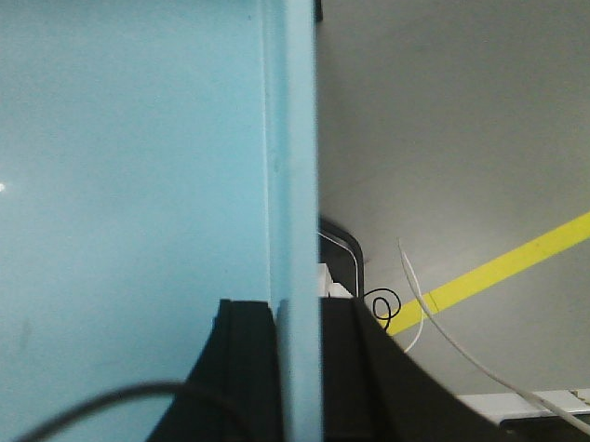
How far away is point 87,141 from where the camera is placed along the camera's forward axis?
0.178m

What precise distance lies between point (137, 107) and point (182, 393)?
0.129 meters

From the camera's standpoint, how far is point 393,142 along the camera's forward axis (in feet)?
3.275

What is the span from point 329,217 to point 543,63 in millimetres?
583

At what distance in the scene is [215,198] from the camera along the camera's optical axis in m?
0.185

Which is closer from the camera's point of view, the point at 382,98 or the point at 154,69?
the point at 154,69

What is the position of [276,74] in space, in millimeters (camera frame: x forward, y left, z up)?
(142, 6, 46)

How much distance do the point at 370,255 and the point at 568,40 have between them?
25.41 inches

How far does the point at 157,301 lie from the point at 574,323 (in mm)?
1104

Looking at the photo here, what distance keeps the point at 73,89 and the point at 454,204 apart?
0.928m

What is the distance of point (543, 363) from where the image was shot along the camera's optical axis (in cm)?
109.0

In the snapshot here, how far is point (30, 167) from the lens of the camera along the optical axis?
18.0 cm

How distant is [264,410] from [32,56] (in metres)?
0.173

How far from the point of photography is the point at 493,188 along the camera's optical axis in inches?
39.08

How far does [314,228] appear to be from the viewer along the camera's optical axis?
104 millimetres

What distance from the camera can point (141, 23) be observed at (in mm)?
186

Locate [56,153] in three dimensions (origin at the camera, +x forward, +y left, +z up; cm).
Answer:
(17.9, 9.2, 2.6)

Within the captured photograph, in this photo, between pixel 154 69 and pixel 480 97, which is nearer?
pixel 154 69

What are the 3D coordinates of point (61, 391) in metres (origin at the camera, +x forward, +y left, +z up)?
(0.187, 0.093, -0.068)

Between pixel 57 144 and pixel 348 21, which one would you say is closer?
pixel 57 144

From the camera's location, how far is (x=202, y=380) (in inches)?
3.45
